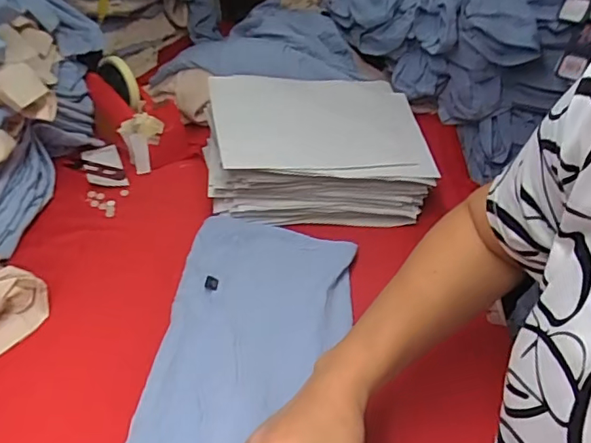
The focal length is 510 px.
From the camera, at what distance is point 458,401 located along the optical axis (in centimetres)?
46.6

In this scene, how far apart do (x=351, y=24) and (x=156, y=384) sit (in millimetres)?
629

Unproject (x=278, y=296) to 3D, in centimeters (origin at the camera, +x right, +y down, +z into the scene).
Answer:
(-1.9, 8.1, 55.6)

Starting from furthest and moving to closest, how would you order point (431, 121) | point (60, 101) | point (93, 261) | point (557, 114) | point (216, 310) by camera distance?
point (431, 121) > point (60, 101) > point (93, 261) > point (216, 310) > point (557, 114)

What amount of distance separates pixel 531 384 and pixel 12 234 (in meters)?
0.568

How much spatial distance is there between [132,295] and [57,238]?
11.8 centimetres

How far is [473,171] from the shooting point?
0.900 meters

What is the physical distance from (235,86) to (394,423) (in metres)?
0.494

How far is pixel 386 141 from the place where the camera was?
75.9 centimetres

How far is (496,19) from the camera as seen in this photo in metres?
0.763

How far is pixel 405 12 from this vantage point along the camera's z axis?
0.779 m

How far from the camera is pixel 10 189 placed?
625 mm

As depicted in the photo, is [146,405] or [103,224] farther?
[103,224]

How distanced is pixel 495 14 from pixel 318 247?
458mm

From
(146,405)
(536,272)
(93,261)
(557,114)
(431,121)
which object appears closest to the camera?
(557,114)

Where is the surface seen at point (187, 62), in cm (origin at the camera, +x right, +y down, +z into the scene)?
(-17.0, -25.0, 80.8)

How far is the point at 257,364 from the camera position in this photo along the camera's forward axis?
1.603 ft

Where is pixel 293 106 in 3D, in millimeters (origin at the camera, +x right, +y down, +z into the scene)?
(-2, -169, 754)

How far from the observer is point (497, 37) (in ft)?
2.508

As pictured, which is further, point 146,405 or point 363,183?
point 363,183

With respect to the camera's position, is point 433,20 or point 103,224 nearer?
point 103,224

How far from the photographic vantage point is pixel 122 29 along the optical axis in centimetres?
104.8

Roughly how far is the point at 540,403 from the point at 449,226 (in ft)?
0.611
